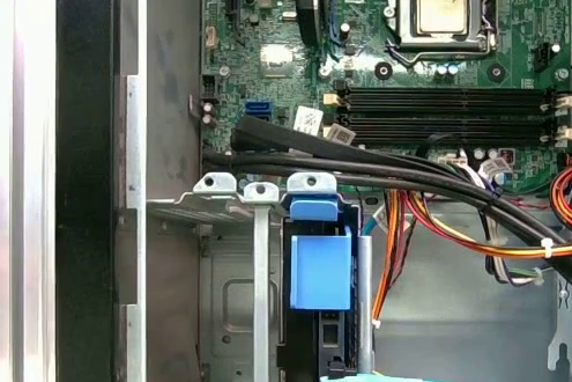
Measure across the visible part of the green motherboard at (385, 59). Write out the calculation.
Real span ≈ 24.7 cm
Edges: (201, 59), (570, 59)
Span in the image = 570 - 201 = 369 px
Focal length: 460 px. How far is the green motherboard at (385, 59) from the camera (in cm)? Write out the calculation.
Distance = focal length * real span / span in the image = 460 * 24.7 / 369 = 30.8 cm
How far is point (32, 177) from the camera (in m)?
0.320
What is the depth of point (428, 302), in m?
0.320
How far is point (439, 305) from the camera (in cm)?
32.0
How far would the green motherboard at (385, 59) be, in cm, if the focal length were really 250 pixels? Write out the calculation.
Distance = focal length * real span / span in the image = 250 * 24.7 / 369 = 16.7 cm
